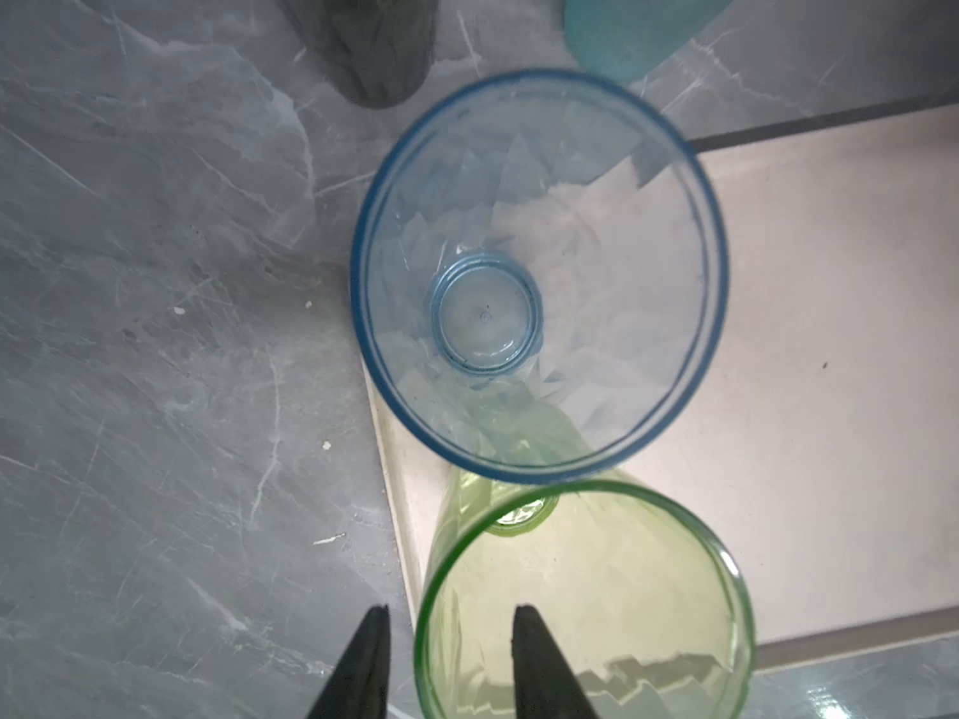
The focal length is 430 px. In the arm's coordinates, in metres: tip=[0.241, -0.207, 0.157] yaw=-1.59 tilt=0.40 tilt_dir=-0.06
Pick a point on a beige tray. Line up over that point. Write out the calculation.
Beige tray: pixel (872, 448)
Going straight down, the gripper lands at: (449, 610)
Gap right in the picture ≈ 0.245 m
Gap up in the picture ≈ 0.009 m
Picture right, in the arm's axes = (cos(yaw), sin(yaw)) = (cos(-1.59), sin(-1.59)) = (-0.019, -1.000)
Picture up, in the arm's axes = (-sin(yaw), cos(yaw)) = (1.000, -0.019)
Move = gap right × picture right + gap up × picture up = 0.245 × (-0.019, -1.000) + 0.009 × (1.000, -0.019) = (0.004, -0.245) m
Target = tip + move = (0.241, -0.207) + (0.004, -0.245) = (0.245, -0.452) m
Distance to move = √(0.004² + (-0.245)²) = 0.245 m
Lined up before moving (within 0.02 m)? 0.245 ≥ 0.02, so no
